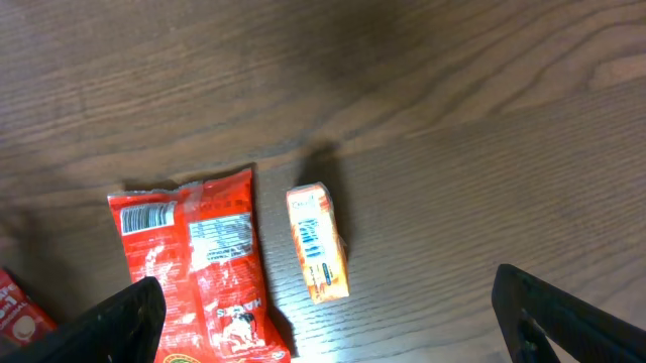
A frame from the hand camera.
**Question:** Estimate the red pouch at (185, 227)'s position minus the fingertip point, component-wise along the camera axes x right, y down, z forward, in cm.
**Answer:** (-9.5, -0.1, 13.7)

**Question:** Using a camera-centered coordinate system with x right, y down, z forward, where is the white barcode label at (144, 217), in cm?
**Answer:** (-12.6, 2.7, 23.5)

